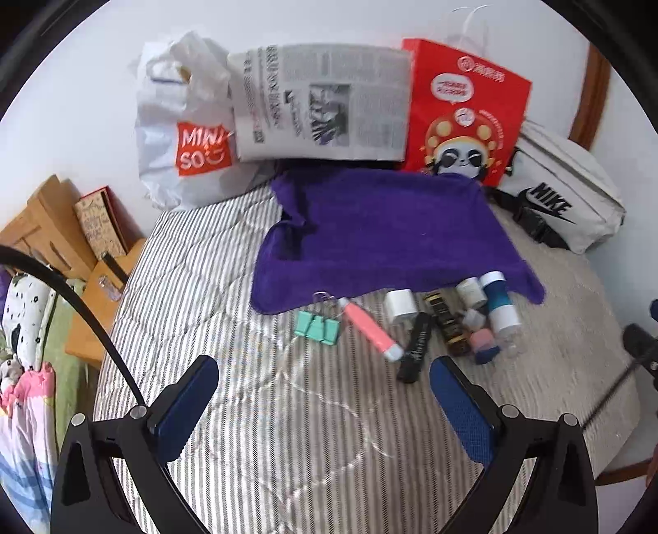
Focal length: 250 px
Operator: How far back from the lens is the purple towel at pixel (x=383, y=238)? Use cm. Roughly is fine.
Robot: around 33cm
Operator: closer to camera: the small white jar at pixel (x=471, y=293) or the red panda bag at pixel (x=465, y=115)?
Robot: the small white jar
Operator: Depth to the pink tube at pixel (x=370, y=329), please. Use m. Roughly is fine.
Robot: around 0.25m
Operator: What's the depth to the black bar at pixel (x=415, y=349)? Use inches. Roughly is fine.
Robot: around 9in
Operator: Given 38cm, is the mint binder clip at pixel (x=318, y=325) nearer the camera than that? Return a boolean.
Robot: true
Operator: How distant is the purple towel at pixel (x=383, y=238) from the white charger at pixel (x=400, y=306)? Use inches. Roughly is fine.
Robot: around 5in
